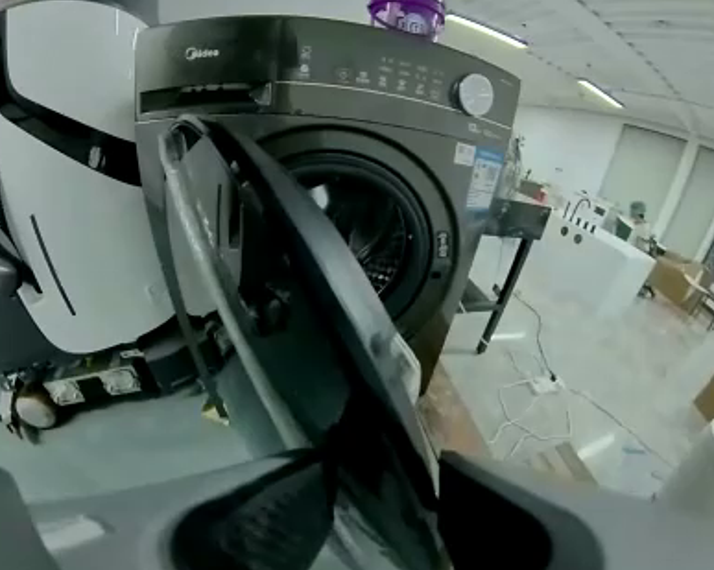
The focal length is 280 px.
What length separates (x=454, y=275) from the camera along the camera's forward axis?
547 mm

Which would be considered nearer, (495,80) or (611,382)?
(495,80)

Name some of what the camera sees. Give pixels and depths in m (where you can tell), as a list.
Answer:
- dark grey washing machine (349, 93): 0.345 m
- purple-capped bottle (404, 10)

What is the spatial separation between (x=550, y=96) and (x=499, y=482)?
21.097 feet

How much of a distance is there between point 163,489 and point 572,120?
6473mm

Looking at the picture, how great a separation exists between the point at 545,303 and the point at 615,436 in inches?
49.29

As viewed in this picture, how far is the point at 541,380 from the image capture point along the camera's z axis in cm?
122.6

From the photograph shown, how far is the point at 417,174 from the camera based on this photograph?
0.427 meters

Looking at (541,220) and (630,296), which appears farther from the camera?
(630,296)

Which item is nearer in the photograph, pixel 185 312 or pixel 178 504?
pixel 178 504

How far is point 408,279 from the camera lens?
0.562 m

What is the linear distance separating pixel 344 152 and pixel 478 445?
78.2cm

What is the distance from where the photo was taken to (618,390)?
115.4cm

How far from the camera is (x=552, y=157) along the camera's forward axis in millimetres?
4505

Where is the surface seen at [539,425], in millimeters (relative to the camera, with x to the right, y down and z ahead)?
(809, 615, 989)

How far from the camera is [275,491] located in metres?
0.060

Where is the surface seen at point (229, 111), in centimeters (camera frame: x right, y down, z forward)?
(-17.0, -23.0, 33.1)

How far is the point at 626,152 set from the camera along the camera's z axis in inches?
135.29
